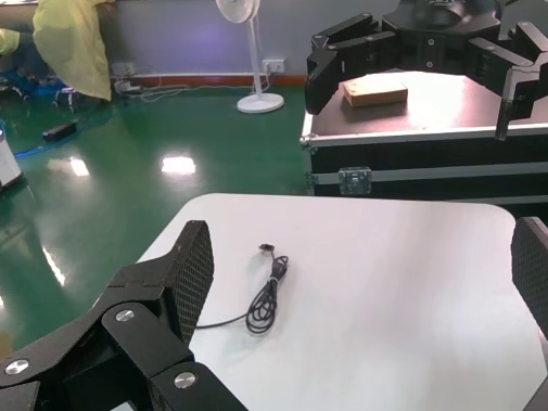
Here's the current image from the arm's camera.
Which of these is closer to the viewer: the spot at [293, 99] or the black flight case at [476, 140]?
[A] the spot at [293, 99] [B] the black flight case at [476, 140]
[B]
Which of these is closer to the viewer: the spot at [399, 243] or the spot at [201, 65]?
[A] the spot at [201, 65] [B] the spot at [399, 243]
[B]
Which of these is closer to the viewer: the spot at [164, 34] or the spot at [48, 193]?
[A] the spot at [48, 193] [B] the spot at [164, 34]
[A]
